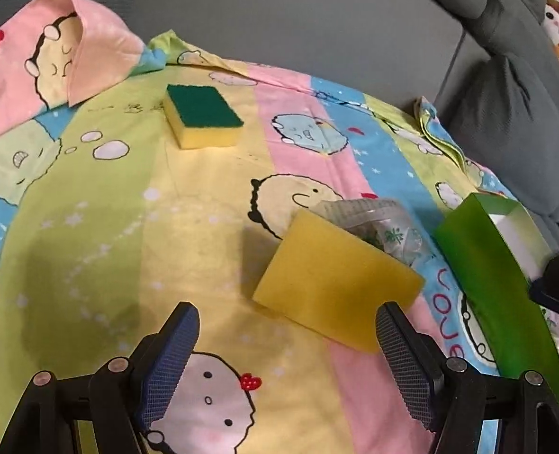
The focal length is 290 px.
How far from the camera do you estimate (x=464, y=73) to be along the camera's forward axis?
57.7 cm

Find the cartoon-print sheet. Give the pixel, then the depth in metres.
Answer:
(70,208), 0.183 metres

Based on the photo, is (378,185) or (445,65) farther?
(445,65)

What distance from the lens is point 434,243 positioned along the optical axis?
0.30 metres

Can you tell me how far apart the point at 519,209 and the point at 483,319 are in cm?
23.0

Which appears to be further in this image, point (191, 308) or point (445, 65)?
point (445, 65)

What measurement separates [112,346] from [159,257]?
70mm

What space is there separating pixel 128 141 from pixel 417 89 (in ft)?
2.07

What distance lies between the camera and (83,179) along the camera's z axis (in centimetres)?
20.5

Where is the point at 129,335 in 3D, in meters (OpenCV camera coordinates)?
(-0.088, 0.063, 0.146)

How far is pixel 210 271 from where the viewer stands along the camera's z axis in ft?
0.64

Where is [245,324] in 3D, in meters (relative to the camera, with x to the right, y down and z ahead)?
(-0.022, 0.062, 0.178)

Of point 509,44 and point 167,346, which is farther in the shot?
point 509,44

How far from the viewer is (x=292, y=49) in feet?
1.59

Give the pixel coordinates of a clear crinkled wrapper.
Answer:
[380, 227]

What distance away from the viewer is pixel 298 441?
0.14 metres

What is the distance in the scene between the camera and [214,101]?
292mm

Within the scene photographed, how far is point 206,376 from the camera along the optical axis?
14.8 cm

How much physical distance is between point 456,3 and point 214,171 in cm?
67.4
